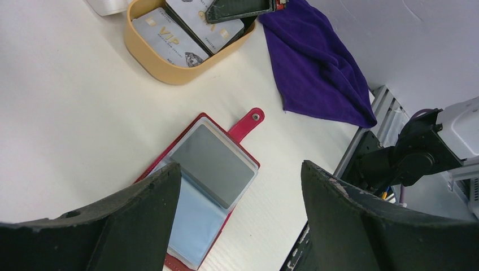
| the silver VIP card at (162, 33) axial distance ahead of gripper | 7.7 inches. |
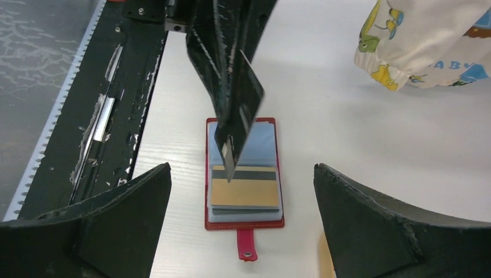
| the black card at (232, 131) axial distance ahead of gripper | 1.7 inches. |
